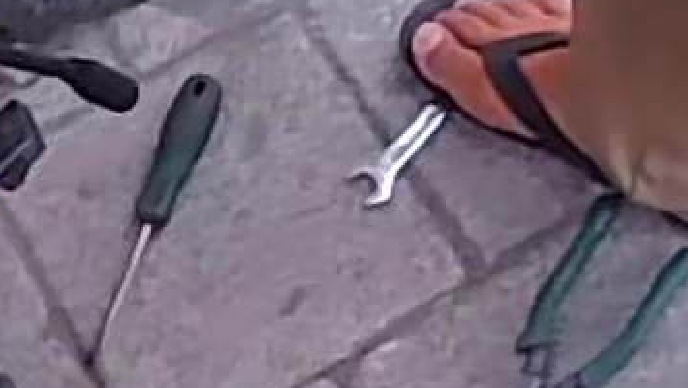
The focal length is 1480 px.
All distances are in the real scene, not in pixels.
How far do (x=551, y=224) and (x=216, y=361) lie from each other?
23.9 cm

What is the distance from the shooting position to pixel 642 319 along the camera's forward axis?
968mm

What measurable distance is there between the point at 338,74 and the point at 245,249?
14.1cm

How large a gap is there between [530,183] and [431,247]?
0.08m

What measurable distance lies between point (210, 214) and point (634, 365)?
300 millimetres

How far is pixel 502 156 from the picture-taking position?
39.57 inches

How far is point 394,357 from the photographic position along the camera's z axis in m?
0.97

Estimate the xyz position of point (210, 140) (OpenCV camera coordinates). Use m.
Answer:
(-0.092, -0.037, 1.027)

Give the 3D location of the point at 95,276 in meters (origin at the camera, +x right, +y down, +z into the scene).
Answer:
(-0.169, 0.056, 1.016)

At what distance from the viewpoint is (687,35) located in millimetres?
813

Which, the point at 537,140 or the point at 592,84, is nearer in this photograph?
the point at 592,84

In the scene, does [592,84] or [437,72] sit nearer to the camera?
[592,84]

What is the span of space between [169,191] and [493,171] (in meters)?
0.22

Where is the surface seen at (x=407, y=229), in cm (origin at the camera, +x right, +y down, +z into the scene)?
(4.3, 2.4, 99.9)

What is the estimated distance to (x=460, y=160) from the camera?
1.01m

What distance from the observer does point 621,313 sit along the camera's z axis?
38.15 inches

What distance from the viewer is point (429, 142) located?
3.331 feet

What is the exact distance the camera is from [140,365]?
986 millimetres

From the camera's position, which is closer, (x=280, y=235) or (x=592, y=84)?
(x=592, y=84)

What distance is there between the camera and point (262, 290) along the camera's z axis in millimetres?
990

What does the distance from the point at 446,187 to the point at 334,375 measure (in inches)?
5.81
